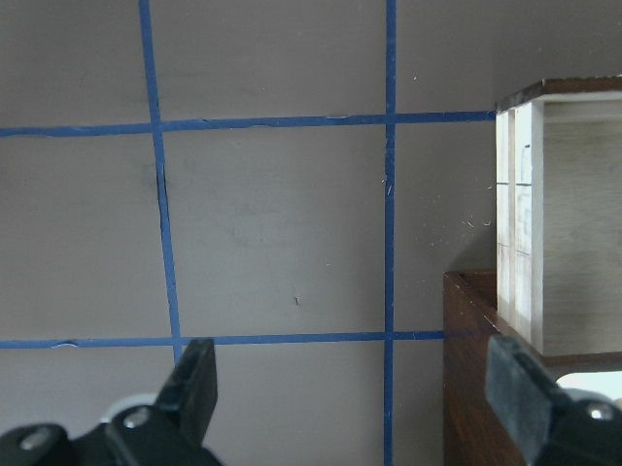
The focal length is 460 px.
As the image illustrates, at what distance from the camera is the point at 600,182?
1.155ft

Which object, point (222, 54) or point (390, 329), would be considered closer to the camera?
point (222, 54)

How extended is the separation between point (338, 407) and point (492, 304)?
232mm

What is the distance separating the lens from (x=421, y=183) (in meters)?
0.474

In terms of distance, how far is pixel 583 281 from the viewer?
0.361m

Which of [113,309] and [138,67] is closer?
[138,67]

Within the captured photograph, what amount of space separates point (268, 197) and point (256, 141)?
0.194ft

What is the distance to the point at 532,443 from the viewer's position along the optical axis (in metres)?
0.106

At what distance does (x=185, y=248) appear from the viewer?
489mm

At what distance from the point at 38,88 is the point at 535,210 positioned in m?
0.473

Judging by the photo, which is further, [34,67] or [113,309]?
[113,309]

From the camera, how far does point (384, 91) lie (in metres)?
0.456

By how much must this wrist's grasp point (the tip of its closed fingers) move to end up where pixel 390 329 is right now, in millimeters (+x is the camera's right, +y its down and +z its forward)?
(68, 71, 348)

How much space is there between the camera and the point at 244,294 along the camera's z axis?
1.638 ft

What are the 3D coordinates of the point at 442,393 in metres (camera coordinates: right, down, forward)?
(0.142, 0.187, 0.522)

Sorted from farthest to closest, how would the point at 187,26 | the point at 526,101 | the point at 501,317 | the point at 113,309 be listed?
1. the point at 113,309
2. the point at 187,26
3. the point at 501,317
4. the point at 526,101

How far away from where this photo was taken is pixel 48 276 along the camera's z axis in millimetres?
496

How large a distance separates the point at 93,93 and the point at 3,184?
13.9 centimetres

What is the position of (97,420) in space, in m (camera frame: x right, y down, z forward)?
(-0.260, 0.223, 0.532)

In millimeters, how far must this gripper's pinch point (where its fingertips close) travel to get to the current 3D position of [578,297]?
284

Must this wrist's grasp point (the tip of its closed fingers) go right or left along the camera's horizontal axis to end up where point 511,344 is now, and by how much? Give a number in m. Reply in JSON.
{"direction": "right", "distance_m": 0.046}

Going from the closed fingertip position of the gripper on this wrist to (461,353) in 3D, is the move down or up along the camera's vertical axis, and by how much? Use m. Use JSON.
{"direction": "down", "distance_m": 0.081}

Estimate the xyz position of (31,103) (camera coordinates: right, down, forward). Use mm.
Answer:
(-291, -130, 459)

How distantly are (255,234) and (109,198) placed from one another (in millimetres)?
157

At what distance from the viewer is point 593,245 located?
358 mm

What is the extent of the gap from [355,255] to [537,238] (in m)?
0.212

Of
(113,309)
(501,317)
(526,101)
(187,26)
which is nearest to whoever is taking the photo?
(526,101)
